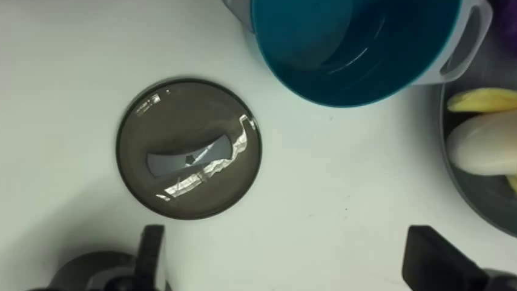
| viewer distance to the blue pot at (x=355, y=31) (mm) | 315 |
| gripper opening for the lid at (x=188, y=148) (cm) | 11 |
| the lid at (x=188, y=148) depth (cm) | 34 |
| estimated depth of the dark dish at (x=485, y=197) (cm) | 35 |
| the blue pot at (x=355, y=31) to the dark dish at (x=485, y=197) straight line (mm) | 170 |
